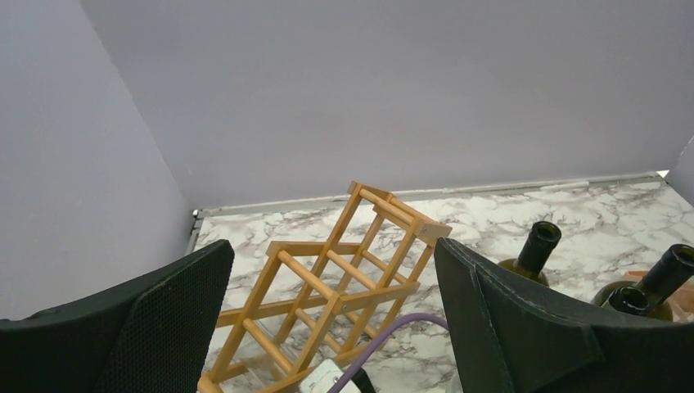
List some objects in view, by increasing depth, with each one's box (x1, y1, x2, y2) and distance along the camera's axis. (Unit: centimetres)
- dark green glass bottle: [591, 244, 694, 321]; 34.7 cm
- dark green glass bottle: [498, 221, 561, 287]; 37.3 cm
- wooden wine rack: [198, 183, 451, 393]; 45.1 cm

